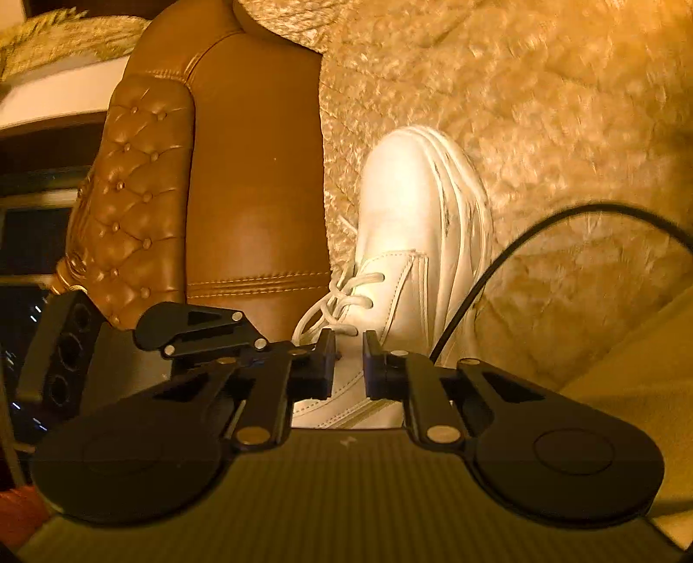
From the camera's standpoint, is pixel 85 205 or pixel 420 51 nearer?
pixel 420 51

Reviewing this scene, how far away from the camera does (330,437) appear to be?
0.06m

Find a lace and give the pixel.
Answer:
[338, 299]

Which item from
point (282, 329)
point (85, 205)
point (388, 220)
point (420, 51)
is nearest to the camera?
point (388, 220)

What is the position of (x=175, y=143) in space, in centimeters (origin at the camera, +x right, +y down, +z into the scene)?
(-36.1, -27.2, 55.1)

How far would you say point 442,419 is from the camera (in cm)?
6.5

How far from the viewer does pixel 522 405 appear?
0.07m

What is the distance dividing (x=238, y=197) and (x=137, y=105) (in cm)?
41.7

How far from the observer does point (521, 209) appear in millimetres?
193

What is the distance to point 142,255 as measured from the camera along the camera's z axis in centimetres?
53.0

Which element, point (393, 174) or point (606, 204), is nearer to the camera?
point (606, 204)

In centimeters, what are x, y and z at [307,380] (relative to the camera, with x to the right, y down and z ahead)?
(-1.3, 3.1, 9.3)

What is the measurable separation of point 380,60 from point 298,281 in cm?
34.2

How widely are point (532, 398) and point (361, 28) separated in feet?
1.65

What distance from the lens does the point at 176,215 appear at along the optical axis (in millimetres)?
538

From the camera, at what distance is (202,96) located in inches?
22.05

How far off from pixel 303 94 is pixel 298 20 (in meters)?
0.17

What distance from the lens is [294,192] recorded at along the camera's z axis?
1.690 ft
